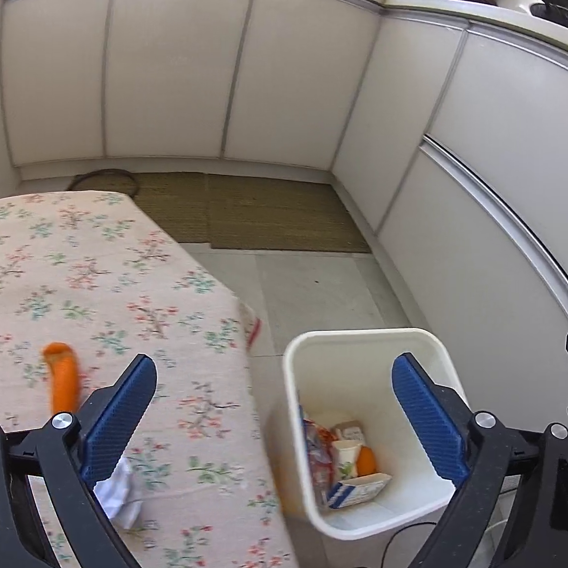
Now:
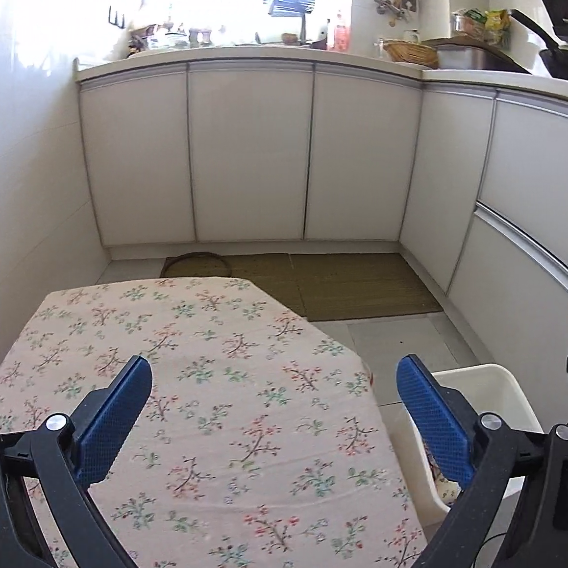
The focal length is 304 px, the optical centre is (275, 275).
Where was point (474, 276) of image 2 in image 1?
[410, 218]
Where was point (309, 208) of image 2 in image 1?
[231, 124]
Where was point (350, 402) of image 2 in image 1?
[206, 360]
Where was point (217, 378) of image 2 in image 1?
[54, 313]
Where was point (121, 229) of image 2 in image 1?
[31, 146]
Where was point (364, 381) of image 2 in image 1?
[233, 331]
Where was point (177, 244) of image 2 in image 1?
[86, 160]
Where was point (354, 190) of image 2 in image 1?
[284, 110]
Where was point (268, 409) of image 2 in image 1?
[100, 360]
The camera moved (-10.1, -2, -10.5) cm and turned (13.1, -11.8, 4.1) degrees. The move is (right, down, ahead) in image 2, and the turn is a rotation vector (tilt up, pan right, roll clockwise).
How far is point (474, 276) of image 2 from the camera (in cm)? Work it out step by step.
Match in image 1: (410, 218)
Lens distortion: too large to triangulate
Estimated depth: about 72.6 cm
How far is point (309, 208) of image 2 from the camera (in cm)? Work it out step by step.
Match in image 1: (231, 124)
Lens distortion: too large to triangulate
Estimated depth: about 109.0 cm
